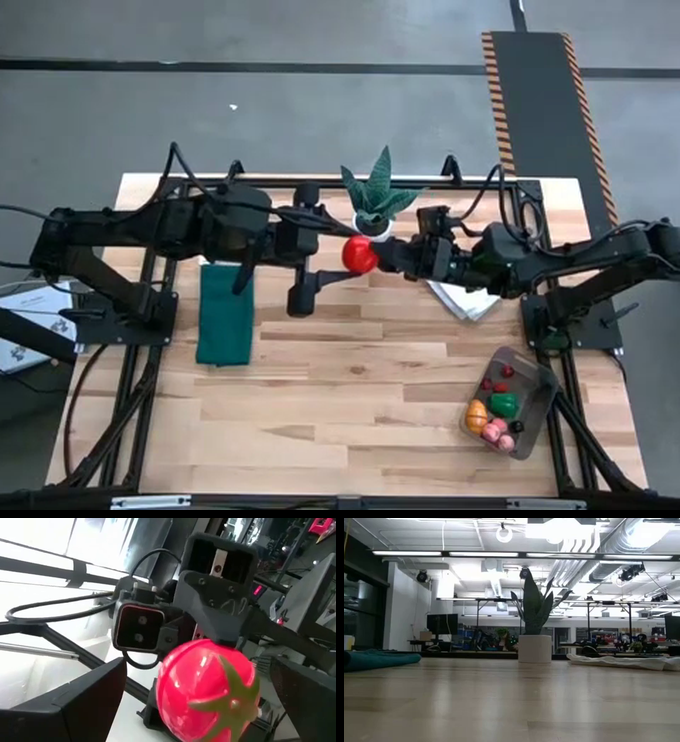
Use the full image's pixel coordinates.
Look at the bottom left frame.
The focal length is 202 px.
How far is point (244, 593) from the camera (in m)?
0.169
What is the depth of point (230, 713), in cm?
8.6
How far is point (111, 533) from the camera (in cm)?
267.5
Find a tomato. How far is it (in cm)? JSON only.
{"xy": [206, 689], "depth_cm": 8.6}
